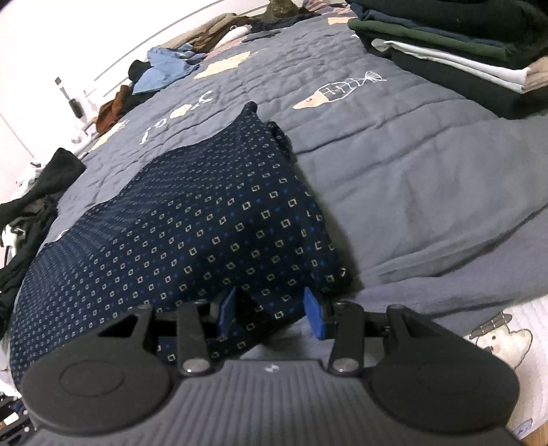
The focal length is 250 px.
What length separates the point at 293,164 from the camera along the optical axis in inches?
9.48

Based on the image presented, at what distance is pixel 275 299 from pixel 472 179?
0.174 meters

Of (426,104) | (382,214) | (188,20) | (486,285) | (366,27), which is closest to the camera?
(486,285)

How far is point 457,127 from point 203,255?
0.833ft

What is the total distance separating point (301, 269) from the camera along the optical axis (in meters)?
0.151

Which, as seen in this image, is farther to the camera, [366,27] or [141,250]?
[366,27]

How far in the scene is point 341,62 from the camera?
380 millimetres

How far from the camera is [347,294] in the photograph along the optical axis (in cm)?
14.9

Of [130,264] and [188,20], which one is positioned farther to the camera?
[188,20]

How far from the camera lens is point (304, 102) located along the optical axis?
1.048 ft

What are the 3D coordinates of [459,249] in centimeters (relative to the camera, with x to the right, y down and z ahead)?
(12.3, 1.3, 13.4)

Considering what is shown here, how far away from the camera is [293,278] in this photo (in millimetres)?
154

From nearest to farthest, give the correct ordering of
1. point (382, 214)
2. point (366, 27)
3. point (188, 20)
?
point (382, 214) → point (366, 27) → point (188, 20)

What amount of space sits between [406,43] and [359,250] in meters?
0.352

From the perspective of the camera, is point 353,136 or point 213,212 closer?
point 213,212

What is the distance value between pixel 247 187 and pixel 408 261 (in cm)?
11.5

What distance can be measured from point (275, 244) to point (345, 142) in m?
0.141

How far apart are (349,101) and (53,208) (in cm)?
73.3

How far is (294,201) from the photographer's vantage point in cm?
15.1

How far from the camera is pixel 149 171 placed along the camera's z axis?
1.063 feet

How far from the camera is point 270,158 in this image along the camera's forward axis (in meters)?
0.182

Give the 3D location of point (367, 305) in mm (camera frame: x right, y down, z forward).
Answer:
(57, 45, 140)

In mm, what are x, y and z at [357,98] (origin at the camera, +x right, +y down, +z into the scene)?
(108, -165, 277)
